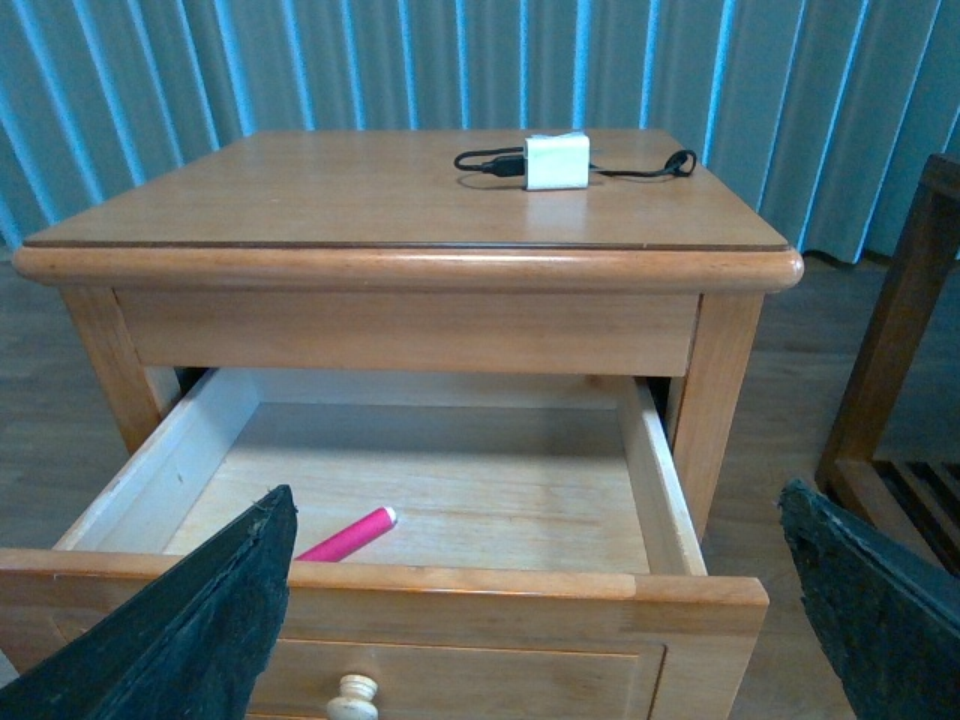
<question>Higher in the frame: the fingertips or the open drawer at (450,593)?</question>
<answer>the fingertips</answer>
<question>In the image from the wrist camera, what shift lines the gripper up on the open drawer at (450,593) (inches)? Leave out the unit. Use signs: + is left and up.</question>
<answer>(+0.8, -5.3)</answer>
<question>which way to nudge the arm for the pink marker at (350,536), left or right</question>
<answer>left</answer>
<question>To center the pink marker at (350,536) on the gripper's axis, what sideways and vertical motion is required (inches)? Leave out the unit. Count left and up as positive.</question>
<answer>(+3.9, -9.3)</answer>
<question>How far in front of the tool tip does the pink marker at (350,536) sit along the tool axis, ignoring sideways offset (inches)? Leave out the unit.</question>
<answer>8.7</answer>
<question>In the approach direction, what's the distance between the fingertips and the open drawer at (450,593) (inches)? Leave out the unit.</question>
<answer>3.6</answer>
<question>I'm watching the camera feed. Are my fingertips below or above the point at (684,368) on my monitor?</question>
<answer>below</answer>
